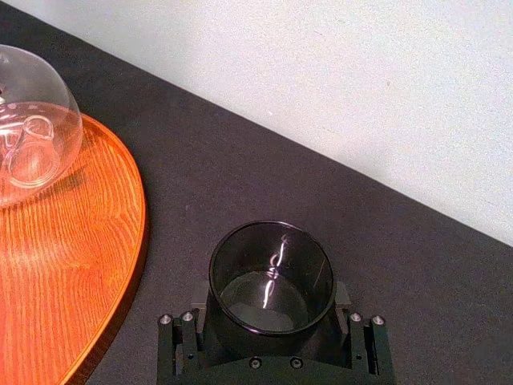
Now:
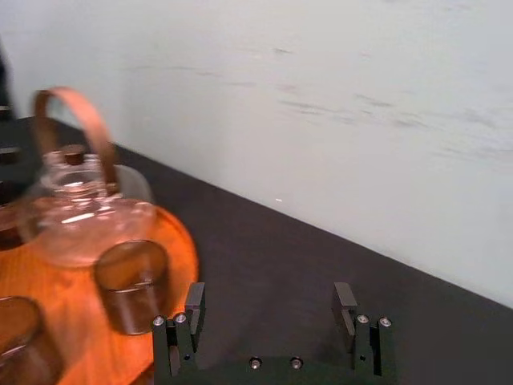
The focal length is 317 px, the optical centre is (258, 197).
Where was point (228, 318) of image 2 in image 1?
[188, 295]
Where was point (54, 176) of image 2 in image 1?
out of view
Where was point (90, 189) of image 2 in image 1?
out of view
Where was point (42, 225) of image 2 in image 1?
out of view
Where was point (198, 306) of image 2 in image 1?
on the gripper
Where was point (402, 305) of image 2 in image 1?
[435, 277]
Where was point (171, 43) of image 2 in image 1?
out of view
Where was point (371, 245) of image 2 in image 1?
[392, 185]
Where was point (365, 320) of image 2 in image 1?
on the gripper
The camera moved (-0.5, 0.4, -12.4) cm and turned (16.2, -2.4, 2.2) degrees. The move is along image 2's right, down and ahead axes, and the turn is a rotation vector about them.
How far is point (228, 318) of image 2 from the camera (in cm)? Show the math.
Match in image 1: (188, 295)
Lens distortion: small
Without the rotation = (188, 295) rotated by (-16.2, 2.4, -2.2) degrees = (199, 407)
Parallax in y = 407 - 318 = 89 px
Pixels from centre = 407 - 197 = 210 px
Depth = (focal length × move down - pixels from centre × move ahead) / parallax = (317 × 0.4 - 210 × (-12.4)) / 89 = (126.8 - (-2604)) / 89 = 2730.8 / 89 = 30.7 cm
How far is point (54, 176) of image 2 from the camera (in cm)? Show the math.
Match in image 1: out of view, so can't triangulate
Depth by eye ≈ 34.2 cm
